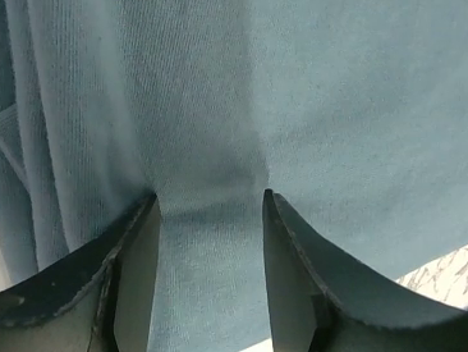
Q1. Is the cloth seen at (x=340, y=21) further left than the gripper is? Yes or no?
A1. No.

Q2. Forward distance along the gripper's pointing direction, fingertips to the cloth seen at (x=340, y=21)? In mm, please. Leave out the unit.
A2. 47

